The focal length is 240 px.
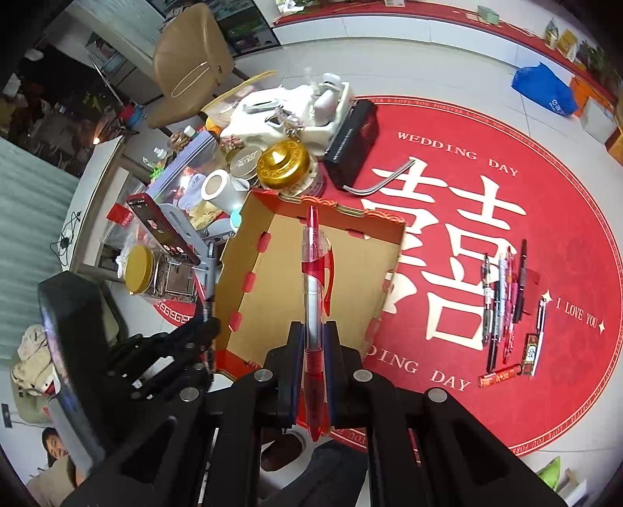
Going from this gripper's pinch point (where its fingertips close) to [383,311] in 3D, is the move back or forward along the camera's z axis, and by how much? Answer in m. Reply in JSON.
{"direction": "forward", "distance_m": 0.209}

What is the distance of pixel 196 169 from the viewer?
1.336 ft

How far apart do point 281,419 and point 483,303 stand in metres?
0.345

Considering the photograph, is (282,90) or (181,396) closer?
(181,396)

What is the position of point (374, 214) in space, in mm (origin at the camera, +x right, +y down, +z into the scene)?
(74, -63, 283)

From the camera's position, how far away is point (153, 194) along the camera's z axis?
389 mm

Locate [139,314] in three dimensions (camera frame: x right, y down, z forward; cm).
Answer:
(-106.6, 29.4, 117.0)

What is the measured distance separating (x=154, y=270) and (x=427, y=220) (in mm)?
521

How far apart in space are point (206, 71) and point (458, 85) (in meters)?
1.263

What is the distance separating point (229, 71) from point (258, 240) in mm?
961

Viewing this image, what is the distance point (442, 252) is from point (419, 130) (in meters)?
0.247

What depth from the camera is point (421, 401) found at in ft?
0.217

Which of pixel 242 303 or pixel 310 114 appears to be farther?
pixel 242 303

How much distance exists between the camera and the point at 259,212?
1.289 ft

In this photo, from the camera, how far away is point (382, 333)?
1.089ft

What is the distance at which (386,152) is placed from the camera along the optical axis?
390 millimetres

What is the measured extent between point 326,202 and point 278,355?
0.248 meters

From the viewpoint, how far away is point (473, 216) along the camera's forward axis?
31.8cm

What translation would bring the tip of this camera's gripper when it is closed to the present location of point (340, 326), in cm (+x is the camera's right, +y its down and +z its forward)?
(3.9, 5.4, 22.2)

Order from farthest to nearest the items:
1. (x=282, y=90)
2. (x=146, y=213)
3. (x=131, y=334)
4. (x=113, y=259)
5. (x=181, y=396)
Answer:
(x=113, y=259) > (x=131, y=334) > (x=282, y=90) > (x=146, y=213) > (x=181, y=396)

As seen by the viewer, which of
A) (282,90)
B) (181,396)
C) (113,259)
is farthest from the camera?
(113,259)

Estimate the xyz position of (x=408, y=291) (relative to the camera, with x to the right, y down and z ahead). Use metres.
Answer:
(0.138, 0.037, 0.333)

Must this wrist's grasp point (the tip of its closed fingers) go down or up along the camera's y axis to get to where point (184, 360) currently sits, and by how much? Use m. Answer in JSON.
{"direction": "down", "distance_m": 0.032}

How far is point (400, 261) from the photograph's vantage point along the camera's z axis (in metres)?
0.346

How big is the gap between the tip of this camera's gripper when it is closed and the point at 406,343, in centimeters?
24.2

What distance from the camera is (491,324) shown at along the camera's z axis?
27.7 centimetres

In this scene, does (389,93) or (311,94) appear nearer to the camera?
(311,94)
